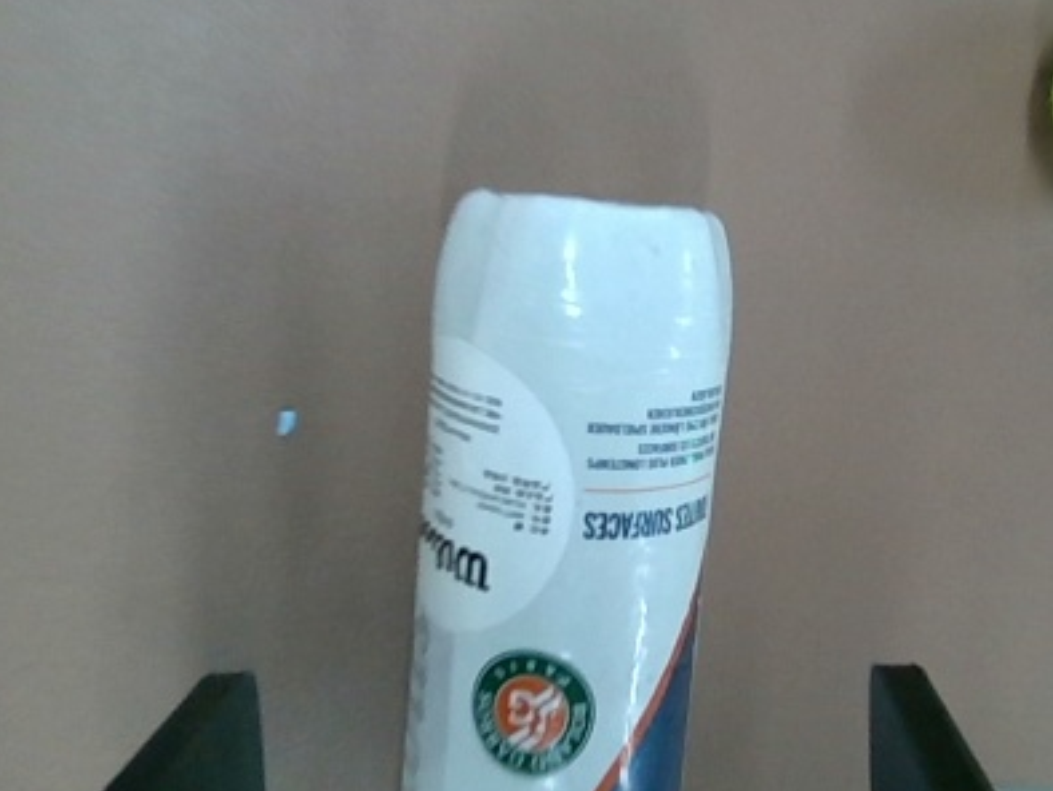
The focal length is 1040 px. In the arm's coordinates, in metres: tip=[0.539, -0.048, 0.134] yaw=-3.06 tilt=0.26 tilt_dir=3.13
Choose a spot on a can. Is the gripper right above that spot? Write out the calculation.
Can: at (562, 573)
Going straight down, the gripper lands at: (501, 530)
Error right in the picture ~ 0.013 m
Error up in the picture ~ -0.009 m
Picture right, in the arm's axes = (cos(yaw), sin(yaw)) = (cos(-3.06), sin(-3.06)) = (-0.997, -0.082)
Picture up, in the arm's axes = (-sin(yaw), cos(yaw)) = (0.082, -0.997)
Move = error right * picture right + error up * picture up = 0.013 * (-0.997, -0.082) + (-0.009) * (0.082, -0.997) = (-0.014, 0.008) m
Target = tip + move = (0.539, -0.048) + (-0.014, 0.008) = (0.525, -0.040) m
Length of the move = sqrt((-0.014)**2 + 0.008**2) = 0.016 m
Lined up (within 0.02 m)? 0.016 < 0.02, so yes
